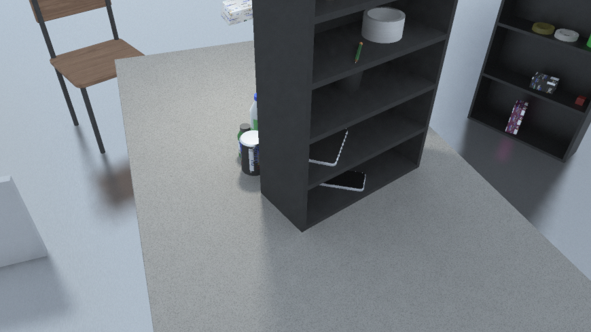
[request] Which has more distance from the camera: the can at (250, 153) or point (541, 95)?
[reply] point (541, 95)
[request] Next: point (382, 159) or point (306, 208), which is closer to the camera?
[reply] point (306, 208)
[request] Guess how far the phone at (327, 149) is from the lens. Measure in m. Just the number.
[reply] 1.15
